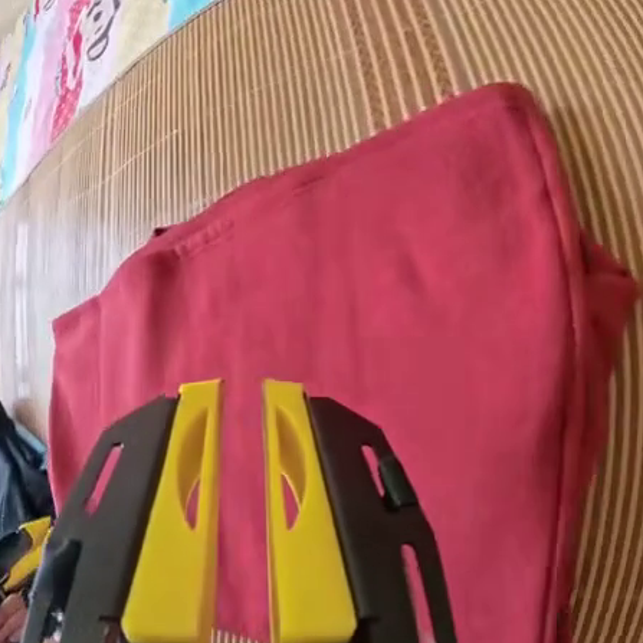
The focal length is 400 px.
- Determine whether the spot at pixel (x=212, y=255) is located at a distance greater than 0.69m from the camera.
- no
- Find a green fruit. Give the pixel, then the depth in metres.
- This photo doesn't show any green fruit.
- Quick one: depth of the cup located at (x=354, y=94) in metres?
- I can't spot any cup.
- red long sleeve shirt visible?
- yes
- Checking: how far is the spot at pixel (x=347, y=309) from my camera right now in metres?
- The camera is separated from the spot at pixel (x=347, y=309) by 0.267m.
